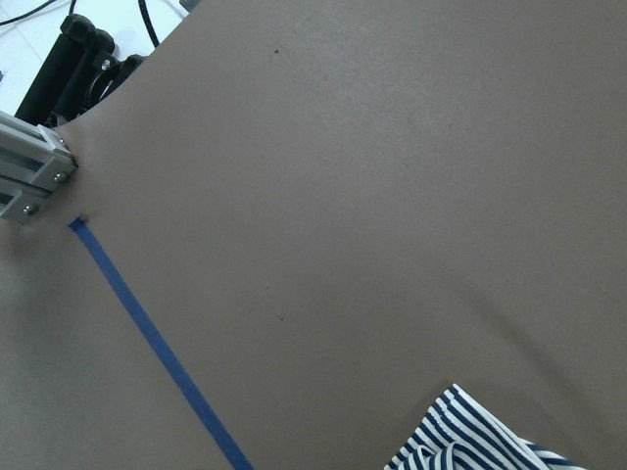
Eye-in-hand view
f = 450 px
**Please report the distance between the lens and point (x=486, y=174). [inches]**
10.0 inches

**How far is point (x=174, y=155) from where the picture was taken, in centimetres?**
31.5 centimetres

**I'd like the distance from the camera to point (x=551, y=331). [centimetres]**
23.2 centimetres

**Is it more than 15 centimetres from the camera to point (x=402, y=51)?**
Yes

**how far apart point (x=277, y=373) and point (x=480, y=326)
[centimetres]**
11.8 centimetres

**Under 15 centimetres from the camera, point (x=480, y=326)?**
No

